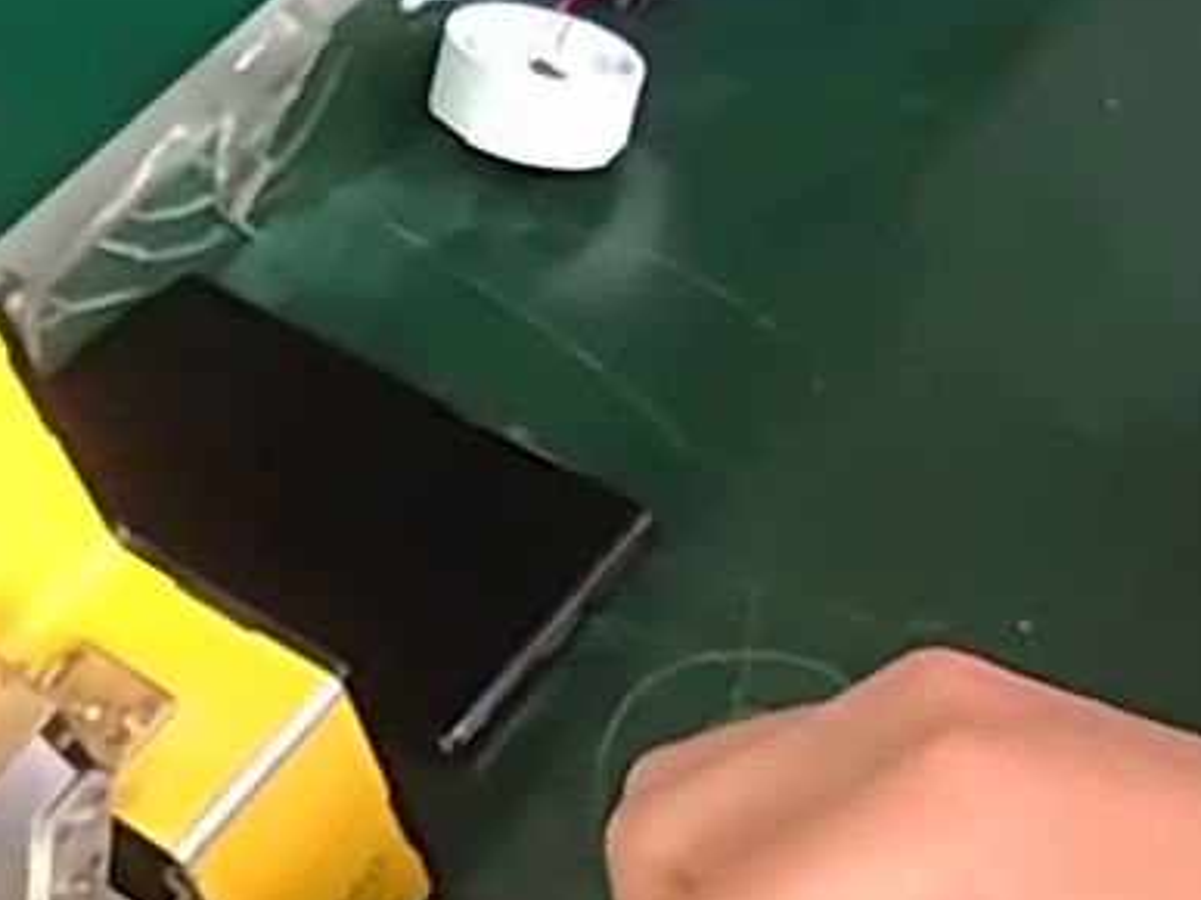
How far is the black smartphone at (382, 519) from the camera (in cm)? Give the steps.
Opposite edges: (114, 314), (551, 658)
Physical span across the view ≈ 13.4 cm
Span in the image = √((551 - 114)² + (658 - 314)²) = 556 px
Focal length ≈ 1900 px
Distance from the camera = focal length × physical span / span in the image = 1900 × 13.4 / 556 = 45.8 cm
